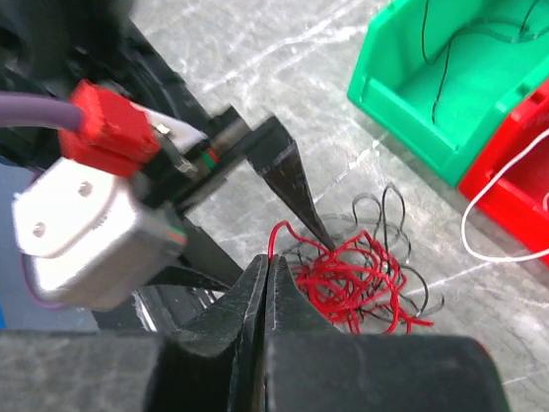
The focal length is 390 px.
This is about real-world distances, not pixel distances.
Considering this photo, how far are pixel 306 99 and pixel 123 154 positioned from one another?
11.53 inches

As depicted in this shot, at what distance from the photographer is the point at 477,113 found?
30.6 centimetres

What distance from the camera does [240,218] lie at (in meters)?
0.369

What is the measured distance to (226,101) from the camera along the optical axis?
422 millimetres

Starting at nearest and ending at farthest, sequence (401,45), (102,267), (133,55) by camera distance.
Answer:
(102,267)
(133,55)
(401,45)

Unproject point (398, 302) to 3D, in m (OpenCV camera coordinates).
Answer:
(0.093, 0.072, 0.286)

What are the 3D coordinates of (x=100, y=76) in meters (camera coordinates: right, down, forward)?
(-0.084, -0.062, 0.188)

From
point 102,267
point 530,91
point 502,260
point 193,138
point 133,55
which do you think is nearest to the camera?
point 102,267

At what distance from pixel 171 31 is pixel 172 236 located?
44.6cm

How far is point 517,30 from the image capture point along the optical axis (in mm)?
313

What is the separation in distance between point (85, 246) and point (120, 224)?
1.3 centimetres

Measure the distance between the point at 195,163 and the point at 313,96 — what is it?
239 millimetres

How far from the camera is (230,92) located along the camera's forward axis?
0.424 m

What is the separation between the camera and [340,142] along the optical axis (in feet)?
1.153

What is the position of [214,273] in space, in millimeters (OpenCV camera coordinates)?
(-36, 40, 230)

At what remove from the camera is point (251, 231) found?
1.179ft

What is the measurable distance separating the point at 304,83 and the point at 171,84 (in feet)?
0.708

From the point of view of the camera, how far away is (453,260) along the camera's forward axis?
282 millimetres

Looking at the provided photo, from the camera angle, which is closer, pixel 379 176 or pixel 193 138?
pixel 193 138

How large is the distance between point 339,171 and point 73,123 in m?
0.262

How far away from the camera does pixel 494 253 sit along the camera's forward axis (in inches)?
10.74

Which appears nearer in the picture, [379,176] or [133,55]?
[133,55]

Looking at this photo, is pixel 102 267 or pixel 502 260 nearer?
pixel 102 267
